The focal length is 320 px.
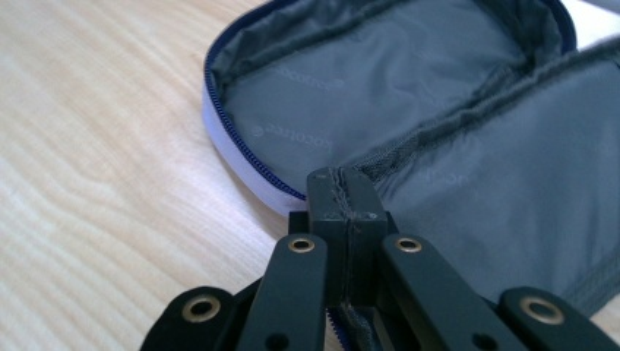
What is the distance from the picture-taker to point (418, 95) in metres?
0.198

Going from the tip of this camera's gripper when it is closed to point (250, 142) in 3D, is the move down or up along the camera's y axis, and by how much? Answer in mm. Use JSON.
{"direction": "up", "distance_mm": 25}

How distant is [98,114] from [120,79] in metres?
0.029

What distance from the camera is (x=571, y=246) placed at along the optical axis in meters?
0.143

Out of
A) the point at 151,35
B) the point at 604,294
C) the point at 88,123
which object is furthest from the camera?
the point at 151,35

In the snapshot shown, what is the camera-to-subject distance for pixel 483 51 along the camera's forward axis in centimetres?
21.4

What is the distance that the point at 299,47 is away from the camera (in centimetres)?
20.8

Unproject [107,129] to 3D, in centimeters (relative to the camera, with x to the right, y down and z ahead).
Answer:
(-11.5, -2.6, 18.1)

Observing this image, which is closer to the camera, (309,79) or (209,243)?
(209,243)

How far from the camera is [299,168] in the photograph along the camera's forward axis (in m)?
0.174

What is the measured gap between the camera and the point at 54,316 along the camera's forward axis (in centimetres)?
13.4

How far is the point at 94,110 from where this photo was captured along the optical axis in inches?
7.34

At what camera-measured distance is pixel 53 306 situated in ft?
0.446

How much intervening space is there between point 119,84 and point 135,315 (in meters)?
0.139

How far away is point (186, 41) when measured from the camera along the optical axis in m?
0.218

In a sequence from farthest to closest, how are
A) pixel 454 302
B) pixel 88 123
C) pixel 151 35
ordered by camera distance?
pixel 151 35 > pixel 88 123 > pixel 454 302

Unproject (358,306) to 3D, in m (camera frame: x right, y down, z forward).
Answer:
(0.013, 0.034, 0.083)

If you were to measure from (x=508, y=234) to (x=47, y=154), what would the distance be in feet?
0.787

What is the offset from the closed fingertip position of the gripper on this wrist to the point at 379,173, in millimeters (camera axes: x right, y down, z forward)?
(28, -8, 56)

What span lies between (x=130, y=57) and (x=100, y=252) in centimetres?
13.0

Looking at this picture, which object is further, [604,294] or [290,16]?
[290,16]

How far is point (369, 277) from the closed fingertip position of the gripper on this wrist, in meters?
0.037

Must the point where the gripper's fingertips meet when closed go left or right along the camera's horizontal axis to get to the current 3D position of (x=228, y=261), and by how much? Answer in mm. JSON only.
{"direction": "left", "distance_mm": 46}

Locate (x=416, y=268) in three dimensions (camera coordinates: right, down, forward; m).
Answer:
(0.022, 0.019, 0.065)

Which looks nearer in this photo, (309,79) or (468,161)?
(468,161)

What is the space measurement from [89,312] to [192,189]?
0.068 metres

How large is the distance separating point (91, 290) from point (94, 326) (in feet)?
0.052
